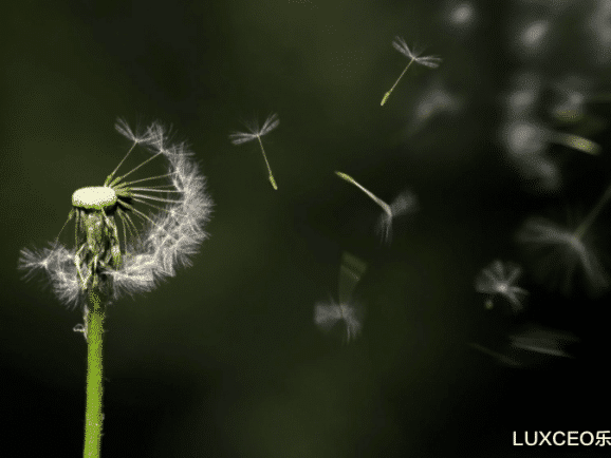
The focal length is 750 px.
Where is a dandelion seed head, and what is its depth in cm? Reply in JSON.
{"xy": [137, 218], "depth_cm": 14.6}
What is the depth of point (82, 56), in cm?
14.6
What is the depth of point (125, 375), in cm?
15.6
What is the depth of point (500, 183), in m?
0.15
